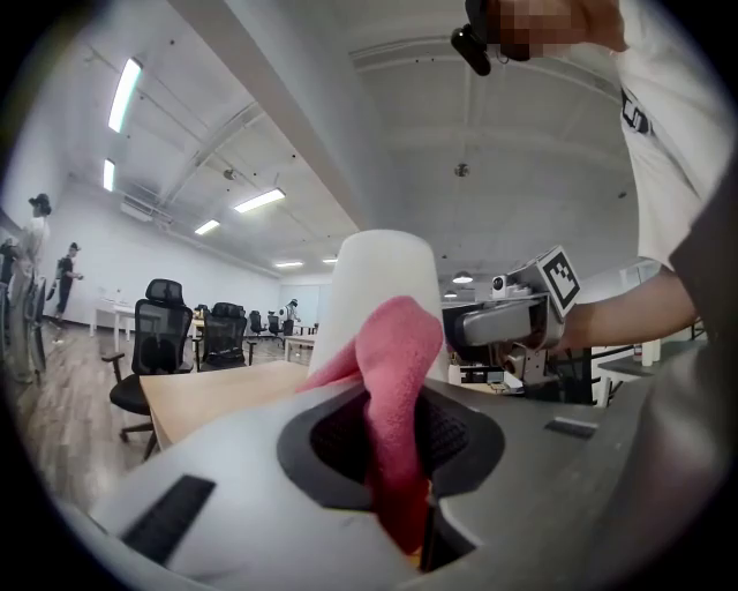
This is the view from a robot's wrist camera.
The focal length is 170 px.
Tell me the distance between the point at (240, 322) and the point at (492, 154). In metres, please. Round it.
Measured point to point, the point at (240, 322) and the point at (492, 154) are 4.1 meters apart.

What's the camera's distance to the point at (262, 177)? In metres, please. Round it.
The camera is separated from the point at (262, 177) by 2.5 meters.

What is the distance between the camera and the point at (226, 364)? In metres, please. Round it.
The estimated depth of the point at (226, 364) from the camera is 1.4 meters.

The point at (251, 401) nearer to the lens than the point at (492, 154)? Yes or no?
yes

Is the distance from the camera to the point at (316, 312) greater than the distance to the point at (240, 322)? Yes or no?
yes

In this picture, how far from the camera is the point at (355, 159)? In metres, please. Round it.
From the viewpoint of this photo, the point at (355, 159) is 1.4 meters away.

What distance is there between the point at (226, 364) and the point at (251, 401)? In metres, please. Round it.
The point at (226, 364) and the point at (251, 401) are 1.6 meters apart.

